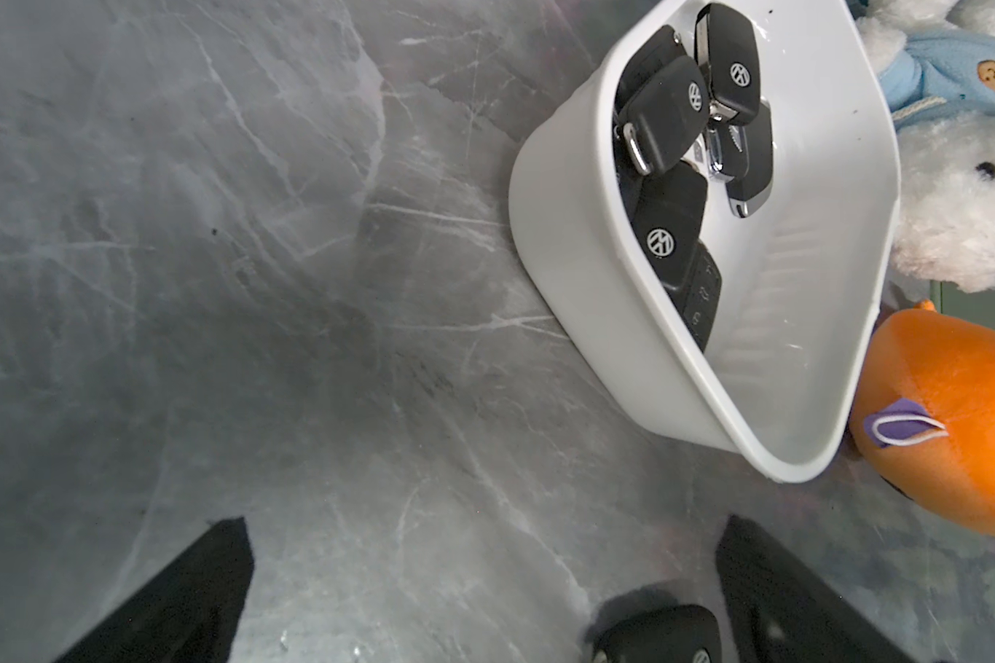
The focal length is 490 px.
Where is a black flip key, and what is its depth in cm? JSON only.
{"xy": [665, 113], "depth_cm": 21.0}
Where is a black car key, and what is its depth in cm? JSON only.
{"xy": [728, 55], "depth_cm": 25.5}
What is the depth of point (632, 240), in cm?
13.9
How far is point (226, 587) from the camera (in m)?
0.087
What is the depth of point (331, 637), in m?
0.138
